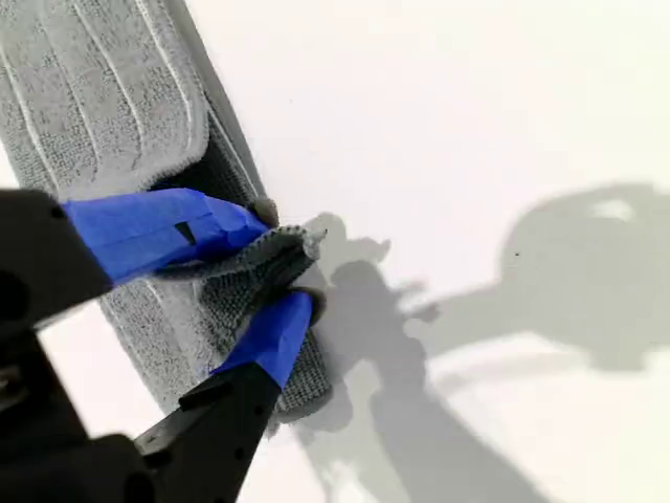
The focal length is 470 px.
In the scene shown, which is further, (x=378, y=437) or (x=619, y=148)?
(x=378, y=437)

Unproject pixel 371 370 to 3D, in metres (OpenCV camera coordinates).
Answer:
(0.012, 0.045, 0.179)

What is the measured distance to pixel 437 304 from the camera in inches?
6.42

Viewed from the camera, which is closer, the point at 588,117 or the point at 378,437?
the point at 588,117

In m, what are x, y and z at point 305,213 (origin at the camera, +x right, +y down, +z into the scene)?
(-0.012, -0.013, 0.169)

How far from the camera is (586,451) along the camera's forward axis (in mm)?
161

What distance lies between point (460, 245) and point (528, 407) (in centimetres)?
6.2

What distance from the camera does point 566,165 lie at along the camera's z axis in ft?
0.453

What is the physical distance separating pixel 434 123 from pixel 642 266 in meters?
0.074

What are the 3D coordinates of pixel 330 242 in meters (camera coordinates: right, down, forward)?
(-0.003, -0.003, 0.169)

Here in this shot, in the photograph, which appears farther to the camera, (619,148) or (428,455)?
(428,455)

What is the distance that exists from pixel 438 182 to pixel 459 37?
0.043 metres

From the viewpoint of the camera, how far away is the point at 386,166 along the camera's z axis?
0.156 metres

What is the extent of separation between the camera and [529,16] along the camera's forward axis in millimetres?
130

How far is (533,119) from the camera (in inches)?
5.41

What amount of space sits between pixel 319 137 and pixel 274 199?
0.028 m

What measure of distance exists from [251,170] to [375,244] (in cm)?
5.3

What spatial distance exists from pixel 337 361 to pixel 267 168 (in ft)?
0.255

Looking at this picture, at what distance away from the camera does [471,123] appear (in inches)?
5.66

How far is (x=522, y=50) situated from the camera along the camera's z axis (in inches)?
5.24

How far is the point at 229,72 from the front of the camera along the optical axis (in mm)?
167
